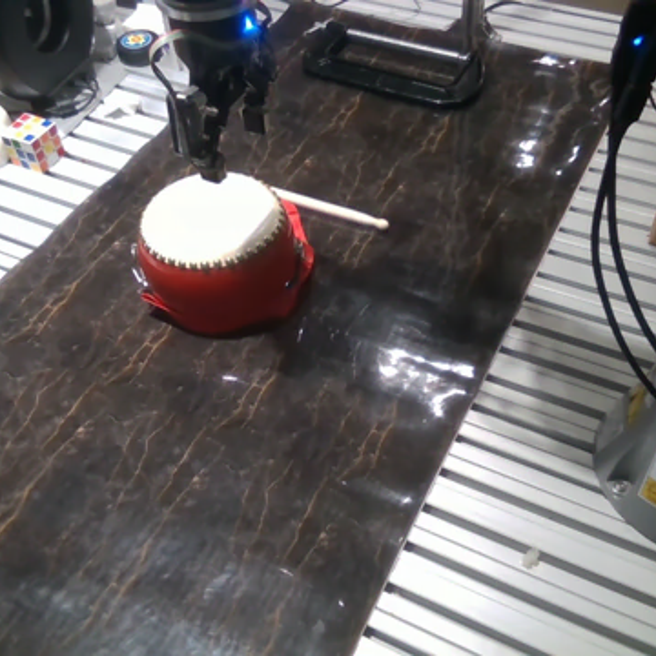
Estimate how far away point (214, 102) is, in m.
0.76
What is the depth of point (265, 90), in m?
0.83
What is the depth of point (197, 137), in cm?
75.1
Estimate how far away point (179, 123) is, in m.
0.74
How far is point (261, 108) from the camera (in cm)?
84.3
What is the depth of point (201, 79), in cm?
74.0
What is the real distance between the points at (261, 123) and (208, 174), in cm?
9.7
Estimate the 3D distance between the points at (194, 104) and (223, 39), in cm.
6.1
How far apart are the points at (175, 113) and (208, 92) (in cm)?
3.6
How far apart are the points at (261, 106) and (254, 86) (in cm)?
3.9
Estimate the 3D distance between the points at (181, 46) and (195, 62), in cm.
1.8
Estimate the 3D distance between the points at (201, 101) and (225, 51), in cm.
6.3
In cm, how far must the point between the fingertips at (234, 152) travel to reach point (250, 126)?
4.2
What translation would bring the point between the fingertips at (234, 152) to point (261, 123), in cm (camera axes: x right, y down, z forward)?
2.6, -3.3, 1.4
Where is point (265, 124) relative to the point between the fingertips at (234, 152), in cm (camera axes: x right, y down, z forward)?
3.0, -3.1, 1.5
